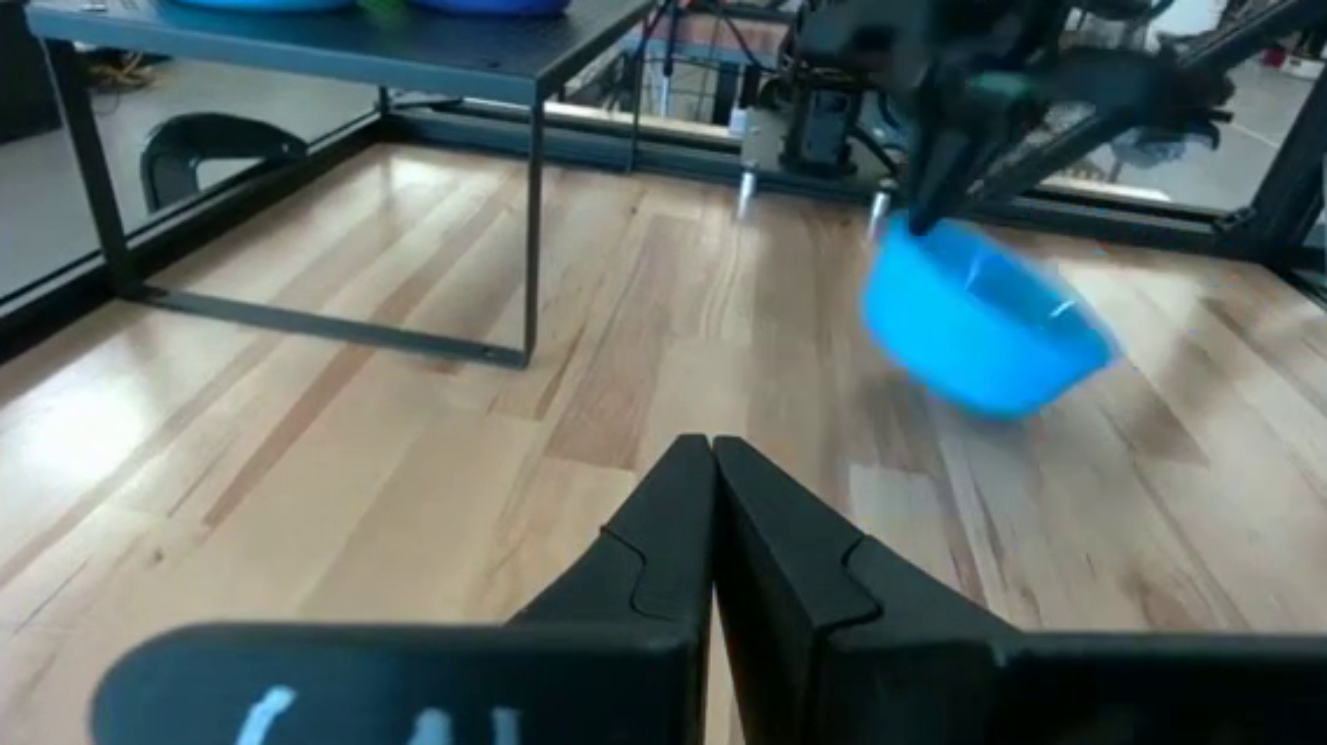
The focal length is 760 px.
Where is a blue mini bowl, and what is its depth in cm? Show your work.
Pixel: (982, 325)
Opposite edges: (877, 262), (1076, 384)
Apparent size = sqrt((1076 - 877)^2 + (384 - 262)^2) = 233 px
Physical size ≈ 10.2 cm
Distance = focal length * physical size / apparent size = 760 * 10.2 / 233 = 33.3 cm
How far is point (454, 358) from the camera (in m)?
0.366
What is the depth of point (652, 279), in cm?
46.4
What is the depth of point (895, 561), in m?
0.069
